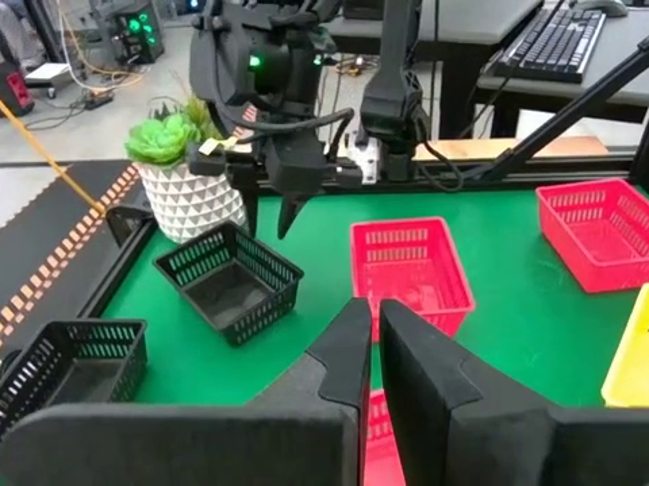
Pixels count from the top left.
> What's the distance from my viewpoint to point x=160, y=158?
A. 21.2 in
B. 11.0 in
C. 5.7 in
A
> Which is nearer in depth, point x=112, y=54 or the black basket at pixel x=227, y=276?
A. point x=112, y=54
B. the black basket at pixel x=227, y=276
B
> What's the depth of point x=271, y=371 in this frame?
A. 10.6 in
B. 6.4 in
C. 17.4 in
C
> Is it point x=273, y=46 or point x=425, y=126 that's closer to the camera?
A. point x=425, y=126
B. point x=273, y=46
B
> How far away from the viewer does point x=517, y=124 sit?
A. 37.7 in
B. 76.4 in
A
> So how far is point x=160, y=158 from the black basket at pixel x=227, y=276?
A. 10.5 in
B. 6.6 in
B
